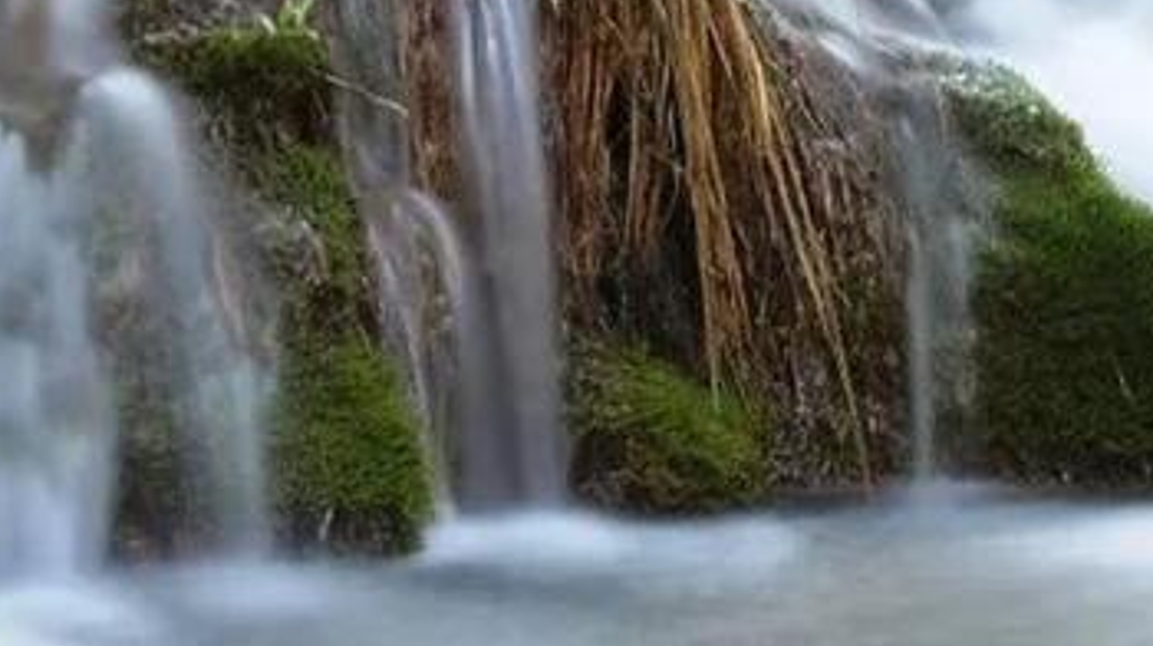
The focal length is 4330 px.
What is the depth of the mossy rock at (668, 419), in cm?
619.1
